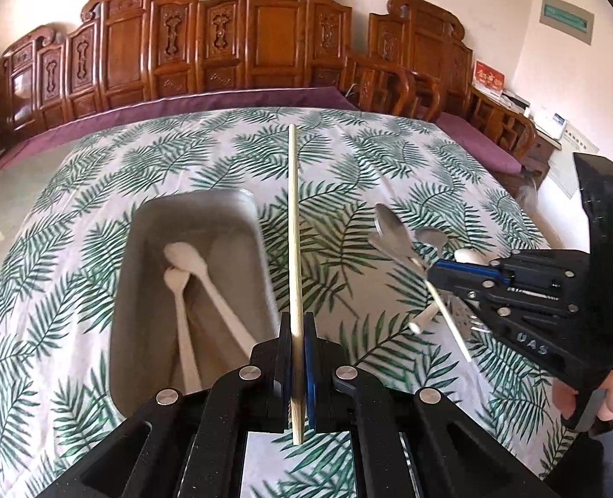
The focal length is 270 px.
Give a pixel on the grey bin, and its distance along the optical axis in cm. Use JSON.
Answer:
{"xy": [250, 215], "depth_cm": 26.0}

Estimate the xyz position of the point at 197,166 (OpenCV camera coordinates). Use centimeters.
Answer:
(-16.5, -12.6, 37.0)

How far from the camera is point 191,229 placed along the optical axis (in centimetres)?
27.2

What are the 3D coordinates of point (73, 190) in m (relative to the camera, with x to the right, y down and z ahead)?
(-0.388, -0.101, 0.313)

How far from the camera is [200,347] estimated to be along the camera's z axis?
7.82 inches

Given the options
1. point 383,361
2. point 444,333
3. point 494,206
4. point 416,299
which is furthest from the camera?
point 494,206

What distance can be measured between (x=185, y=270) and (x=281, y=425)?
191 millimetres

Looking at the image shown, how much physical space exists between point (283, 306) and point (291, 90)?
3.537 ft

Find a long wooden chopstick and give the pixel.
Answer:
(294, 228)

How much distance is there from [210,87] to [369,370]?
1231mm

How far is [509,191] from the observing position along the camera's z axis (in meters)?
1.016

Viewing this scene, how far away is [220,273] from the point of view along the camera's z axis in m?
0.250

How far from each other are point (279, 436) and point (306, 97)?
43.24 inches

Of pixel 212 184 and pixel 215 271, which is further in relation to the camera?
pixel 212 184

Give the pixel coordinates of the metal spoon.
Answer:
(389, 237)

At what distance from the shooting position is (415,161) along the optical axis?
47.0 centimetres

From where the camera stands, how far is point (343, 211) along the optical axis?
0.334 metres

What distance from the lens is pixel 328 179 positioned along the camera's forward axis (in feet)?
1.247

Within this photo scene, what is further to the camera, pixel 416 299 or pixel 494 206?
pixel 494 206

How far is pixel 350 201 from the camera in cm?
35.2
